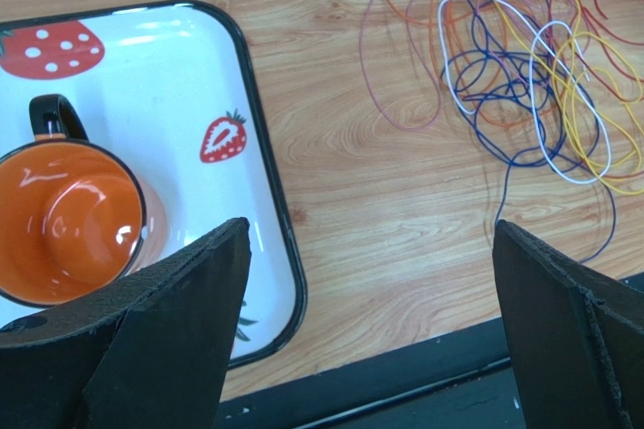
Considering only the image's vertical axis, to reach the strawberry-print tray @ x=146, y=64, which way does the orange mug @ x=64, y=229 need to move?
up
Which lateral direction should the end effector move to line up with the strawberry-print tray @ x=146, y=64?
left
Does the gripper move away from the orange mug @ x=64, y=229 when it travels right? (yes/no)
yes
